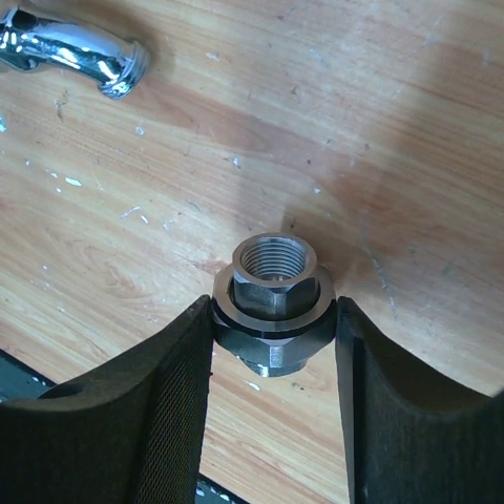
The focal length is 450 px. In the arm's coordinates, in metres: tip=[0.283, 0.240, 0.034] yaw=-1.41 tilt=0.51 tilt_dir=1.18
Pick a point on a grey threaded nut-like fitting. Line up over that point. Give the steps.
Grey threaded nut-like fitting: pixel (273, 289)
Going straight down, the gripper lands at: (278, 308)
Error right in the image ≈ 0.005 m
Error up in the image ≈ 0.019 m
Image right, in the arm's axes = (cos(yaw), sin(yaw)) = (cos(-1.41), sin(-1.41)) = (0.160, -0.987)
Image up, in the arm's axes = (-sin(yaw), cos(yaw)) = (0.987, 0.160)
Move = error right · image right + error up · image up = 0.005 · (0.160, -0.987) + 0.019 · (0.987, 0.160) = (0.020, -0.002) m
New position = tip + move = (0.283, 0.240) + (0.020, -0.002) = (0.303, 0.238) m
Distance to move = √(0.020² + (-0.002)²) = 0.02010 m
Lined up already (within 0.02 m)? 0.02010 ≥ 0.02, so no
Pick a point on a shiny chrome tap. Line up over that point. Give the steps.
Shiny chrome tap: pixel (20, 39)
Going straight down, the gripper lands at: (278, 308)
Error right in the image ≈ -0.077 m
Error up in the image ≈ 0.078 m
Image right, in the arm's axes = (cos(yaw), sin(yaw)) = (cos(-1.41), sin(-1.41)) = (0.160, -0.987)
Image up, in the arm's axes = (-sin(yaw), cos(yaw)) = (0.987, 0.160)
Move = error right · image right + error up · image up = -0.077 · (0.160, -0.987) + 0.078 · (0.987, 0.160) = (0.065, 0.088) m
New position = tip + move = (0.283, 0.240) + (0.065, 0.088) = (0.348, 0.328) m
Distance to move = √(0.065² + 0.088²) = 0.109 m
Lined up already (within 0.02 m)? 0.109 ≥ 0.02, so no
